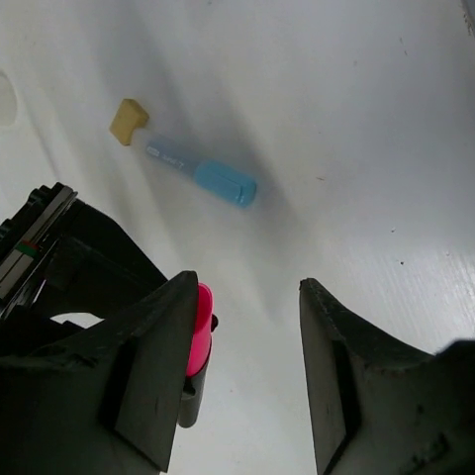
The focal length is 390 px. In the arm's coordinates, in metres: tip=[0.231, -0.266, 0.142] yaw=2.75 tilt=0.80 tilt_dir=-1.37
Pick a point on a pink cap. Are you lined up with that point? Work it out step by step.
Pink cap: at (201, 327)
Spot straight below the gripper: (352, 225)
Gap right in the image ≈ -0.019 m
Gap up in the image ≈ -0.021 m
Image right, in the arm's axes = (cos(yaw), sin(yaw)) = (cos(2.75), sin(2.75)) = (-0.924, 0.382)
Image up, in the arm's axes = (-sin(yaw), cos(yaw)) = (-0.382, -0.924)
Move = gap right * image right + gap up * image up = -0.019 * (-0.924, 0.382) + (-0.021) * (-0.382, -0.924) = (0.026, 0.012) m
Target = tip + move = (0.231, -0.266) + (0.026, 0.012) = (0.257, -0.254) m
Distance to move = sqrt(0.026^2 + 0.012^2) = 0.029 m
Lined up (within 0.02 m)? 0.029 >= 0.02, so no
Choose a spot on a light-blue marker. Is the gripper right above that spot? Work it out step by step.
Light-blue marker: at (205, 174)
Spot straight below the gripper: (352, 225)
Gap right in the image ≈ -0.105 m
Gap up in the image ≈ 0.031 m
Image right, in the arm's axes = (cos(yaw), sin(yaw)) = (cos(2.75), sin(2.75)) = (-0.924, 0.382)
Image up, in the arm's axes = (-sin(yaw), cos(yaw)) = (-0.382, -0.924)
Move = gap right * image right + gap up * image up = -0.105 * (-0.924, 0.382) + 0.031 * (-0.382, -0.924) = (0.085, -0.069) m
Target = tip + move = (0.231, -0.266) + (0.085, -0.069) = (0.316, -0.335) m
Distance to move = sqrt(0.085^2 + (-0.069)^2) = 0.109 m
Lined up (within 0.02 m)? 0.109 >= 0.02, so no
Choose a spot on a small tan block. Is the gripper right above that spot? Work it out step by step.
Small tan block: at (128, 120)
Spot straight below the gripper: (352, 225)
Gap right in the image ≈ -0.184 m
Gap up in the image ≈ 0.072 m
Image right, in the arm's axes = (cos(yaw), sin(yaw)) = (cos(2.75), sin(2.75)) = (-0.924, 0.382)
Image up, in the arm's axes = (-sin(yaw), cos(yaw)) = (-0.382, -0.924)
Move = gap right * image right + gap up * image up = -0.184 * (-0.924, 0.382) + 0.072 * (-0.382, -0.924) = (0.143, -0.137) m
Target = tip + move = (0.231, -0.266) + (0.143, -0.137) = (0.374, -0.403) m
Distance to move = sqrt(0.143^2 + (-0.137)^2) = 0.198 m
Lined up (within 0.02 m)? 0.198 >= 0.02, so no
